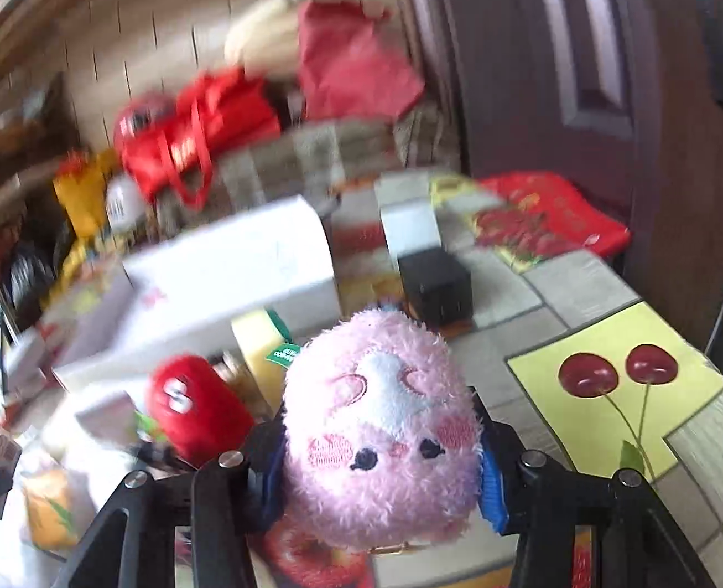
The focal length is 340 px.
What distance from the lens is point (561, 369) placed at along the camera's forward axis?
0.582 feet

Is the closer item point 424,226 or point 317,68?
point 424,226

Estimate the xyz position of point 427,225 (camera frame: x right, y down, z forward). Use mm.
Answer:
(68, -71, 345)

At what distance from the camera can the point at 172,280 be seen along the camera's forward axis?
41.9cm

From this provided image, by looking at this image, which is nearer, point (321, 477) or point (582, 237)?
point (321, 477)

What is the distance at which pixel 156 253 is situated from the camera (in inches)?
17.18

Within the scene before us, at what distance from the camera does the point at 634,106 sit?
34.0 centimetres

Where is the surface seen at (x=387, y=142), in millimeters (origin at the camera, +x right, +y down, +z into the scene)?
(50, -313, 658)

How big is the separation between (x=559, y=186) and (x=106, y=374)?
78.2 cm

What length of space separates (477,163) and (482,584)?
0.77 meters

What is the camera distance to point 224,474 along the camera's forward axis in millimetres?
68

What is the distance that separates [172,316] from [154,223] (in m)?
0.63

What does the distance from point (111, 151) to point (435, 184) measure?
1030 millimetres

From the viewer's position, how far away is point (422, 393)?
86mm

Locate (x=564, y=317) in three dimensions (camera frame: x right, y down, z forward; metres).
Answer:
(0.144, 0.016, 0.212)

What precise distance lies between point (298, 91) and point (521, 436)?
0.91 metres

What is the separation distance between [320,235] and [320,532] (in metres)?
0.29

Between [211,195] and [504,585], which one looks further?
[211,195]

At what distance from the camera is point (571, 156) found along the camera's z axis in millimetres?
558

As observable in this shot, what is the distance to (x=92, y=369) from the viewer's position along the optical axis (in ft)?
0.76

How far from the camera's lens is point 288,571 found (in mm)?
116

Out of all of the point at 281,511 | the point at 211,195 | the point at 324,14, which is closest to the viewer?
the point at 281,511

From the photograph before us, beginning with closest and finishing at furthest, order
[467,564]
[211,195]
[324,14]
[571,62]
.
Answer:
[467,564], [571,62], [324,14], [211,195]
